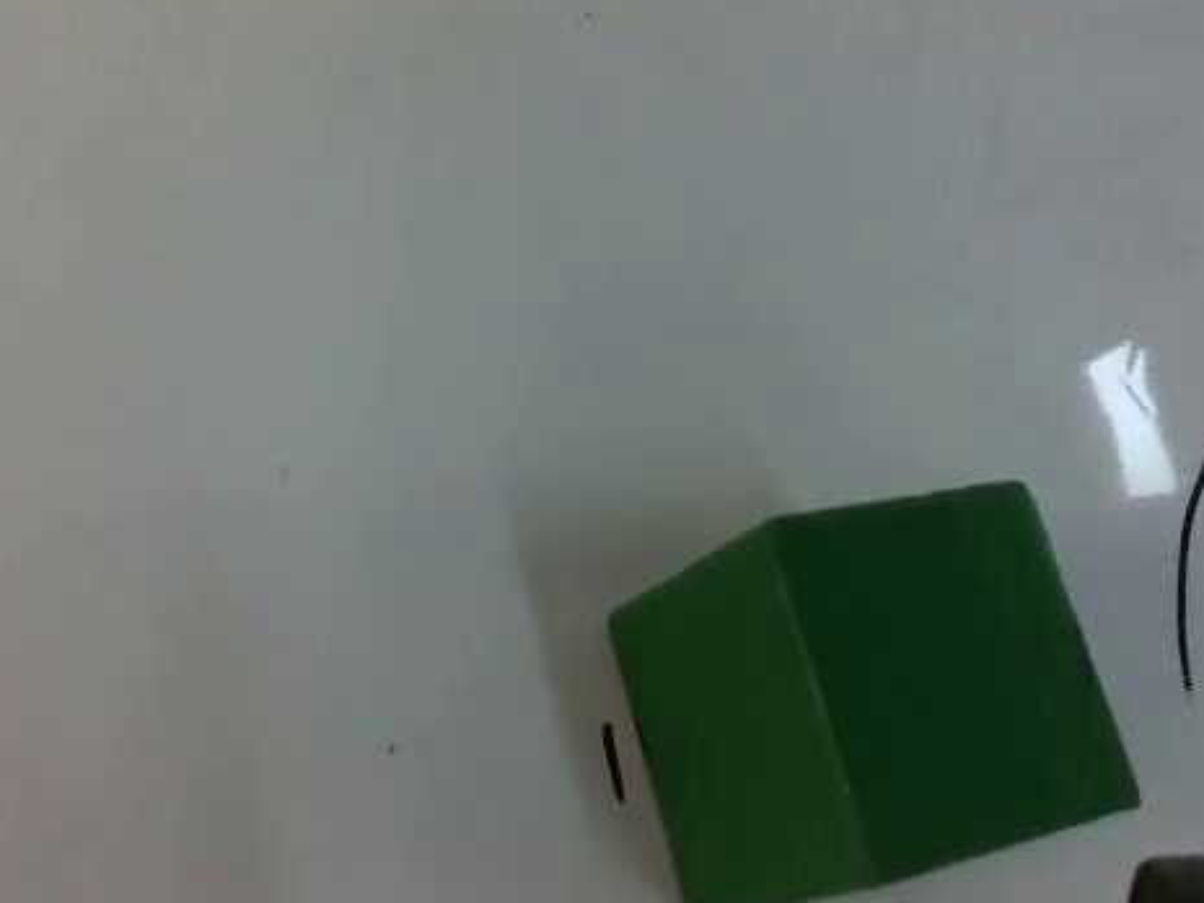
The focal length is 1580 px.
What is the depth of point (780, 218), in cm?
30.4
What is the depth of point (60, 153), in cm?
24.2
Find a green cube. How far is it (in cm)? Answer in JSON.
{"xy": [868, 702], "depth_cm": 21.1}
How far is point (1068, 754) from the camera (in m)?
0.220
